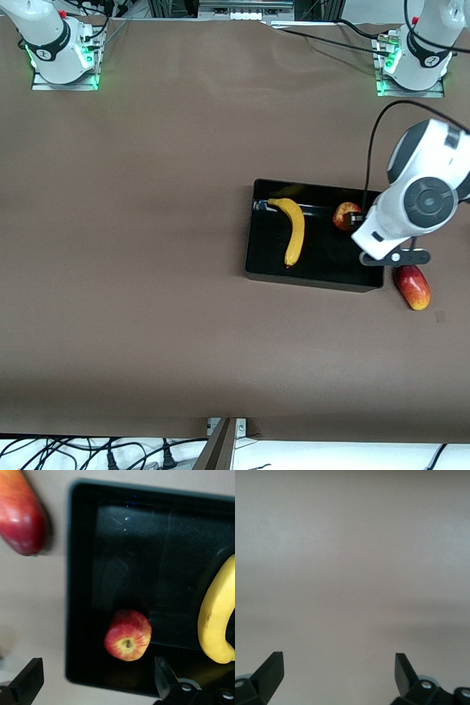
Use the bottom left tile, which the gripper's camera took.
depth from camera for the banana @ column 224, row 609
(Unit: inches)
Approximately 10.2 inches.
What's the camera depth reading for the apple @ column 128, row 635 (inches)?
It's roughly 10.0 inches from the lens.
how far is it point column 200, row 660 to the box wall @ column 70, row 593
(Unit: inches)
I'd say 9.6 inches.
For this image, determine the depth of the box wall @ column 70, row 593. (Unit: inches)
Around 8.2 inches.
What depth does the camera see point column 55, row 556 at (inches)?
Estimated at 11.3 inches.
